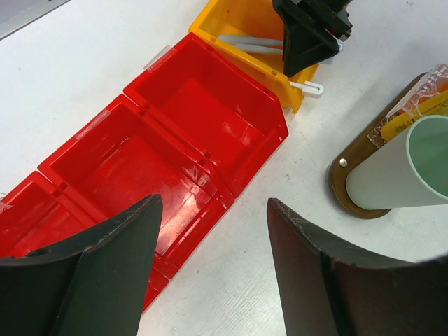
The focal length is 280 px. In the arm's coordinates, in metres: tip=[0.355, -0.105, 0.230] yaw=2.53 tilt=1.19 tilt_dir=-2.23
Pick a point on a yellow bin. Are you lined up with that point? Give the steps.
Yellow bin: at (246, 17)
Going straight down, the gripper lands at: (199, 231)
Gap right in the picture ≈ 0.061 m
Gap up in the picture ≈ 0.326 m
Picture right, in the arm's axes = (cos(yaw), sin(yaw)) = (cos(2.53), sin(2.53)) = (-0.819, 0.574)
Picture up, in the arm's axes = (-sin(yaw), cos(yaw)) = (-0.574, -0.819)
Move = gap right × picture right + gap up × picture up = 0.061 × (-0.819, 0.574) + 0.326 × (-0.574, -0.819) = (-0.237, -0.232) m
Target = tip + move = (0.355, -0.105) + (-0.237, -0.232) = (0.118, -0.337) m
Distance to move = √((-0.237)² + (-0.232)²) = 0.332 m
Lined up (within 0.02 m)? 0.332 ≥ 0.02, so no
